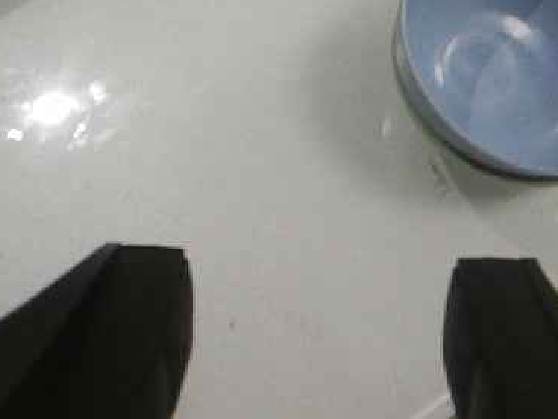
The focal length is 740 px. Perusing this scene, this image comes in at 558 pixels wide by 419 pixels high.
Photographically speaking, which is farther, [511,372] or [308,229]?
[308,229]

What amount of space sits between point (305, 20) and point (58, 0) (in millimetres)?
145

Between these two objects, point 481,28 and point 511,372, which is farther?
point 481,28

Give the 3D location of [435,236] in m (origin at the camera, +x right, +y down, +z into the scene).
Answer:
(0.081, 0.014, 0.381)

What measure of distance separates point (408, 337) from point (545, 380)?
0.288 meters

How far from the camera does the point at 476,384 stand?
9.5 centimetres

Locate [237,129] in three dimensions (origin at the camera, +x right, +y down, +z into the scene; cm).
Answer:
(-2.3, -4.3, 40.4)

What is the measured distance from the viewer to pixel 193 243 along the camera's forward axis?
39.1cm

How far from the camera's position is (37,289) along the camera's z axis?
393 mm

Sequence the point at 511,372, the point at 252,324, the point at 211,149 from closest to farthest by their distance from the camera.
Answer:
the point at 511,372 → the point at 252,324 → the point at 211,149

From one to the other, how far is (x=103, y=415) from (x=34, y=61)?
1.233ft

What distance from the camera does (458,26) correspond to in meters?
0.384

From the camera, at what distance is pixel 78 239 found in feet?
1.304

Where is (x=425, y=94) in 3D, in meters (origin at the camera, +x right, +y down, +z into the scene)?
(0.062, -0.048, 0.307)

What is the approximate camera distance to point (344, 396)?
36.6cm

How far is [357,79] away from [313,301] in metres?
0.123

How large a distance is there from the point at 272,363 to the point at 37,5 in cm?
24.5

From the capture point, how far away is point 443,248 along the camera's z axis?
1.243ft

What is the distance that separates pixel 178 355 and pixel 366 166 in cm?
29.4

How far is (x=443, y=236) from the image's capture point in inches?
14.97

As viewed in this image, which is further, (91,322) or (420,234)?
(420,234)

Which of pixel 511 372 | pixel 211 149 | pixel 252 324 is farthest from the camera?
pixel 211 149

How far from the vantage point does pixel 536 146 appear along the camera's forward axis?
0.365 metres
